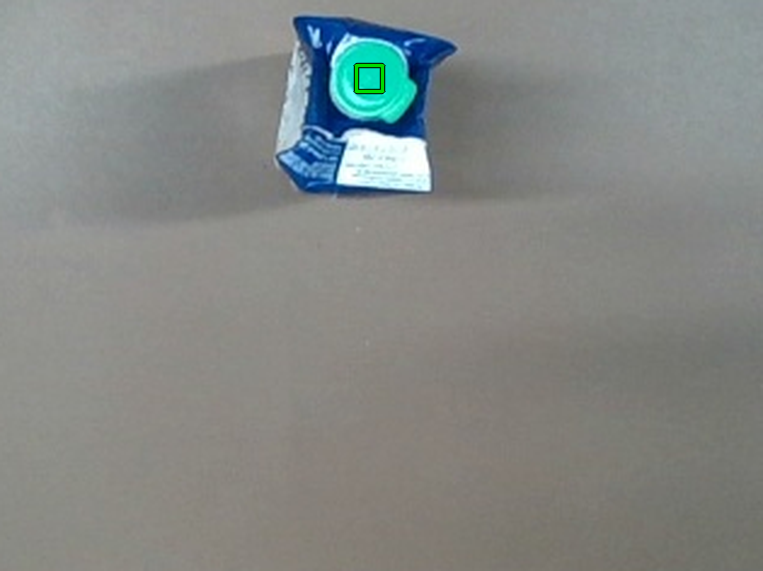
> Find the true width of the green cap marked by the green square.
About 0.034 metres.
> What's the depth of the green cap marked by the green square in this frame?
About 0.380 metres.
